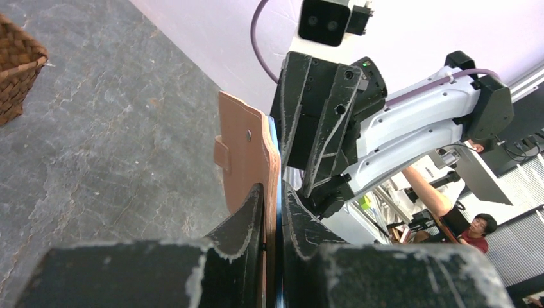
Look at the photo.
Q1. is the point at (523,27) closer than 100 centimetres to the camera
(yes/no)
A1. Yes

Q2. is the point at (98,226) closer than 10 centimetres to the camera
(yes/no)
A2. No

Q3. is the point at (262,25) closer than 30 centimetres to the camera
(yes/no)
A3. No

Q4. is the point at (530,169) closer than 700 centimetres to the camera
(yes/no)
A4. Yes

Q5. is the point at (208,22) closer than 130 centimetres to the camera
(yes/no)
A5. Yes

Q6. is the point at (9,149) closer than 10 centimetres to the camera
(yes/no)
A6. No

Q7. Where along the depth axis is the point at (124,233), counting from the camera? Answer in cm. Use a full sentence.
A7. The distance from the camera to the point at (124,233) comes out to 28.1 centimetres.

Q8. distance the point at (124,233) and the point at (9,149)
Answer in cm. Use a full sentence.
A8. A string stretched from the point at (124,233) to the point at (9,149) would measure 12.6 centimetres.

